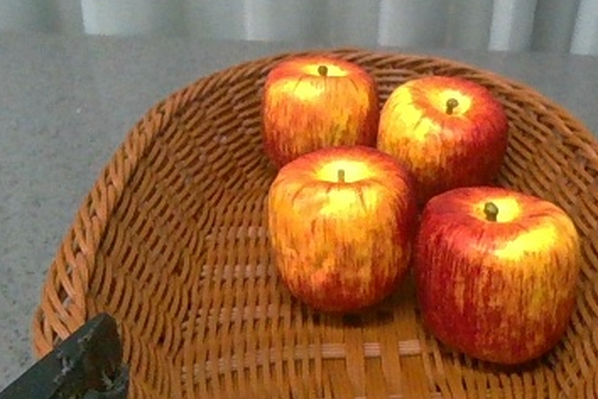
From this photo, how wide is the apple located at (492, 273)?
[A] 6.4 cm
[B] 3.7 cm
A
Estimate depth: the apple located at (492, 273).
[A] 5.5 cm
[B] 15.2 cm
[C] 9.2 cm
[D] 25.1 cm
D
